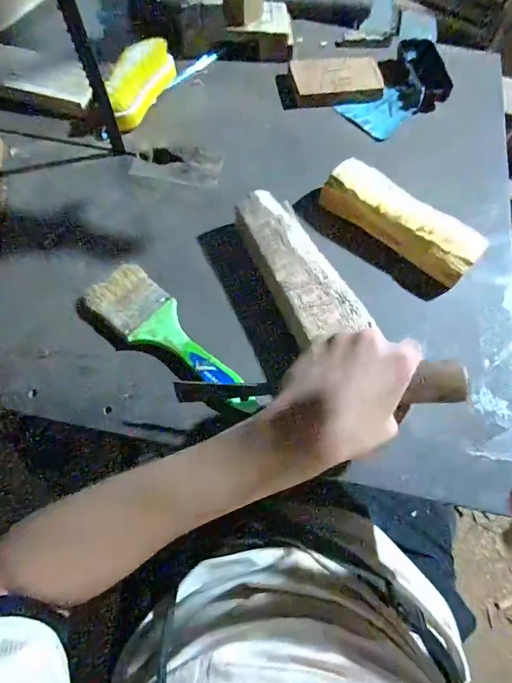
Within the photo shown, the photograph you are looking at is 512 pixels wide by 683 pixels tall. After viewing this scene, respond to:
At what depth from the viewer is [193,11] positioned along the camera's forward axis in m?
0.552

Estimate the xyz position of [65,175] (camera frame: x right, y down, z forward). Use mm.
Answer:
(-217, -189, 472)

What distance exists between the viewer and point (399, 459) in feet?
1.198

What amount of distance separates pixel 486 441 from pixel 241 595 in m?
0.266

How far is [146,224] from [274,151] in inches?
7.21

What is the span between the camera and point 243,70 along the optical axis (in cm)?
55.8

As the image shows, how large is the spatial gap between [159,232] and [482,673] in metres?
1.129

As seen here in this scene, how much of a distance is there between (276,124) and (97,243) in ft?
0.884

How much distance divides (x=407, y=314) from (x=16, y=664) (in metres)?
0.424

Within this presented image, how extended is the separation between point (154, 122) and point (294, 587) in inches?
21.50

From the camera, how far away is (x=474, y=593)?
1.041 metres

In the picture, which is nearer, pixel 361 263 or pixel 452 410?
pixel 452 410

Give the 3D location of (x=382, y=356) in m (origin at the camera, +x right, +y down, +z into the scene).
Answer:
(0.086, 0.010, 0.278)

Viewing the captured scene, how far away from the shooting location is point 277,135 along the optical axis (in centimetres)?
51.8

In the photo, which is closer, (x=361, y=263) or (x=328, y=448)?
(x=328, y=448)

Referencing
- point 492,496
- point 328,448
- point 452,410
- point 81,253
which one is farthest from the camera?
point 81,253

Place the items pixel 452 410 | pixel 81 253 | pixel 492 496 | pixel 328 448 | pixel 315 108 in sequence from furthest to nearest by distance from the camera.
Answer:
pixel 315 108 → pixel 81 253 → pixel 452 410 → pixel 492 496 → pixel 328 448

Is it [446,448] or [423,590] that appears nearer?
[446,448]

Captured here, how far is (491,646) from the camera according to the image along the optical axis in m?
0.913

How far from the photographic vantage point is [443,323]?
43.3 centimetres

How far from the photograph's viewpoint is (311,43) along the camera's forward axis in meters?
0.590

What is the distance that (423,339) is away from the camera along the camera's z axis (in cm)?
42.8

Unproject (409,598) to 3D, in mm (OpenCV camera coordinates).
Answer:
(156, 263, 409)
